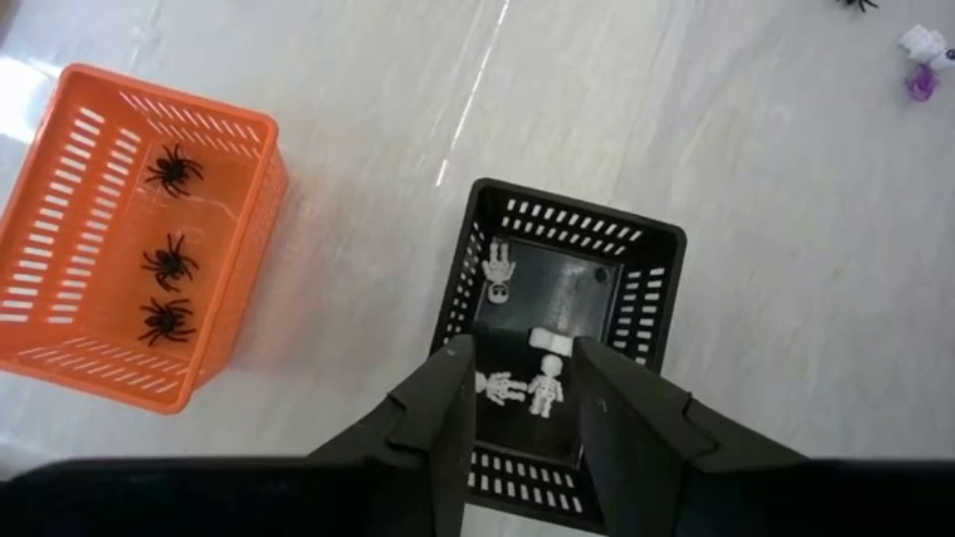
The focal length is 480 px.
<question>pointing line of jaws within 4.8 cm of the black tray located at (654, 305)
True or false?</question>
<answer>False.</answer>
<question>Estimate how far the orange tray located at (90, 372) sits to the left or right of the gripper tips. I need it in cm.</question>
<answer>Measured left/right from the fingertips, the orange tray located at (90, 372) sits 20 cm to the left.</answer>
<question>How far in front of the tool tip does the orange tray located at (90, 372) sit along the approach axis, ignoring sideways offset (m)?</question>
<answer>Projected onto the approach axis, the distance from the fingertips to the orange tray located at (90, 372) comes to 0.11 m.</answer>
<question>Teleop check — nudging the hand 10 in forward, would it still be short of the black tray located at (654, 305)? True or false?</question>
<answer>False.</answer>
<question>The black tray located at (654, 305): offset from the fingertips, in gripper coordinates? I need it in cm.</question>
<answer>In the gripper's own frame, the offset from the fingertips to the black tray located at (654, 305) is 8 cm to the right, 5 cm down and 13 cm forward.</answer>
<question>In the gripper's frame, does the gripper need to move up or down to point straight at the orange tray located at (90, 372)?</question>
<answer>For pointing at the orange tray located at (90, 372), the required vertical shift in the gripper frame is down.</answer>
